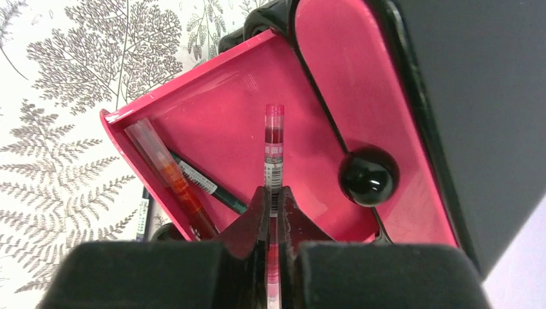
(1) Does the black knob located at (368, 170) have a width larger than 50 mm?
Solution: No.
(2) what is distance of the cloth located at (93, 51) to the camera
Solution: 207 mm.
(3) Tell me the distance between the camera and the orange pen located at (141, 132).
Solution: 155 mm.
